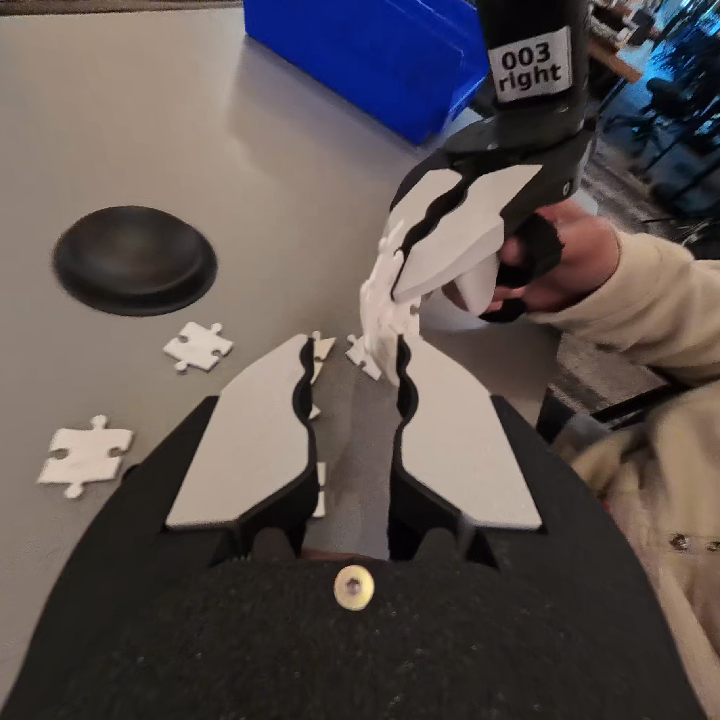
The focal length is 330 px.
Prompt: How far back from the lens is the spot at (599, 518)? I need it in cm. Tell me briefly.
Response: The z-distance from the camera to the spot at (599, 518) is 6.2 centimetres.

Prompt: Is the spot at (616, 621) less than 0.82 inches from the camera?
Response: no

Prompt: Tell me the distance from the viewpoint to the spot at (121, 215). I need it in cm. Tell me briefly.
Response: Measured from the camera, the spot at (121, 215) is 21.3 centimetres away.

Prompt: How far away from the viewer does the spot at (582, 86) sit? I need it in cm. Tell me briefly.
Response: The distance from the camera to the spot at (582, 86) is 17.4 centimetres.

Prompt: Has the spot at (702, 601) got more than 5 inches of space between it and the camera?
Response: yes

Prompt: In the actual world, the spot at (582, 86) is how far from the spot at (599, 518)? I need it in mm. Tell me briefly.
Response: The distance of the spot at (582, 86) from the spot at (599, 518) is about 220 millimetres.

